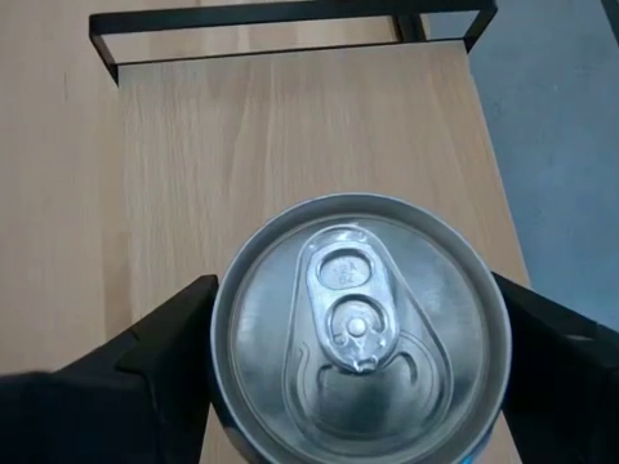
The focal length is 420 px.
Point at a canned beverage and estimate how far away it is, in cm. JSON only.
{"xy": [360, 342], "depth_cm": 7.8}
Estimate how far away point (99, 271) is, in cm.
33.6
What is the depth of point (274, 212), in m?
0.210
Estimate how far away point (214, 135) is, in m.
0.217
